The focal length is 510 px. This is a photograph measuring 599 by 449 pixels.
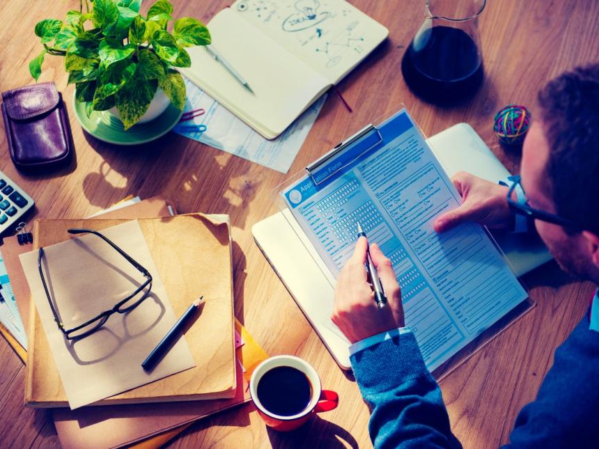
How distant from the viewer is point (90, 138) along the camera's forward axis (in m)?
0.99

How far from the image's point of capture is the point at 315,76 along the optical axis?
105 cm

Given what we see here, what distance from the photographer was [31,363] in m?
0.79

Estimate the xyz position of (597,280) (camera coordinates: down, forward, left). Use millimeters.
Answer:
(82, 753, -437)

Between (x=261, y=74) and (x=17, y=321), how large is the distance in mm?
655

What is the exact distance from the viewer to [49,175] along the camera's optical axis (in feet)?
3.18

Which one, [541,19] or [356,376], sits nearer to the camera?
[356,376]

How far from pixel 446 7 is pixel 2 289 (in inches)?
38.4

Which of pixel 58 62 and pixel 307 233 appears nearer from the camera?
pixel 307 233

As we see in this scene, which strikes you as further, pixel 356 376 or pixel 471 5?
pixel 471 5

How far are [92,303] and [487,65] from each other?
923 mm

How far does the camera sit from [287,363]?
0.79m

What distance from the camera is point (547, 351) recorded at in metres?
0.89

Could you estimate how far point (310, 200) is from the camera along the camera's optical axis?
860mm

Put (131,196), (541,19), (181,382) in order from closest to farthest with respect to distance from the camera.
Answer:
1. (181,382)
2. (131,196)
3. (541,19)

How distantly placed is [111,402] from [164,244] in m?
0.27

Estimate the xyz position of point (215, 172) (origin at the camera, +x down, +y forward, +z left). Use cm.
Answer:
(-10, 99, 16)

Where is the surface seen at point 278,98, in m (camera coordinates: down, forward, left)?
(-0.26, 1.03, 0.04)

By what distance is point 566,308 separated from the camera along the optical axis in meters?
0.92

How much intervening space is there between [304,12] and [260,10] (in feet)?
0.32

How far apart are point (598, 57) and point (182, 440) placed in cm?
113

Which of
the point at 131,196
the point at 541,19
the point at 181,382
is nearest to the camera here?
the point at 181,382

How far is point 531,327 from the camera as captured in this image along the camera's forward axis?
35.7 inches
